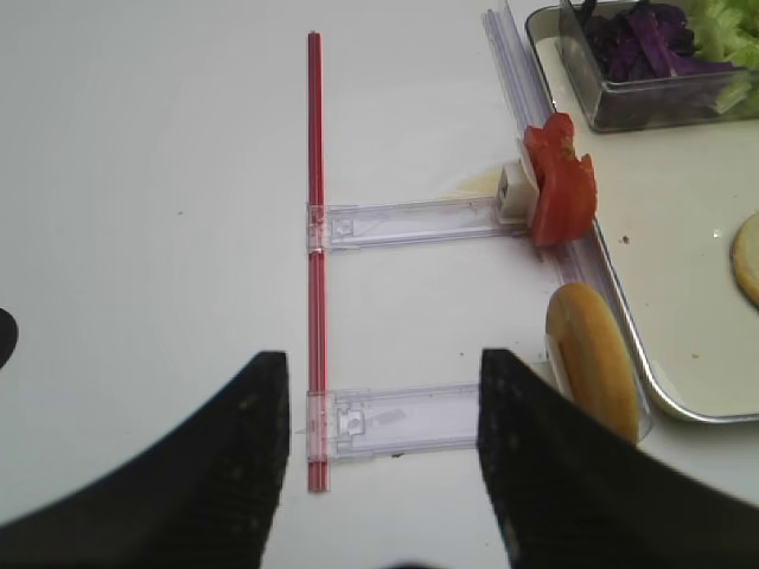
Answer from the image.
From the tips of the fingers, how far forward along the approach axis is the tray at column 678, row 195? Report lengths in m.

About 0.295 m

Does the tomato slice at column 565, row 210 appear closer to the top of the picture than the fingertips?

Yes

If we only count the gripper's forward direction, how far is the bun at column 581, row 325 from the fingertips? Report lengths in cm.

About 13.3 cm

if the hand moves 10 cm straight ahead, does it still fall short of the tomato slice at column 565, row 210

Yes

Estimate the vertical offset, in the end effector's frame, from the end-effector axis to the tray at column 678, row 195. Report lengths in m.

0.040 m down

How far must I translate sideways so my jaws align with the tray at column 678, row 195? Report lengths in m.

0.212 m right

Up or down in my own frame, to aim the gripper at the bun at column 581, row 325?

Down

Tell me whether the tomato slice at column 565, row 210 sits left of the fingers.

No

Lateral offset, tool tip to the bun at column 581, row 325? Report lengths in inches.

3.6 in right

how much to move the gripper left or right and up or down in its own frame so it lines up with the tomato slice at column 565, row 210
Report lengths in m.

0.112 m right, 0.032 m down

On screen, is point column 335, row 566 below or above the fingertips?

Below

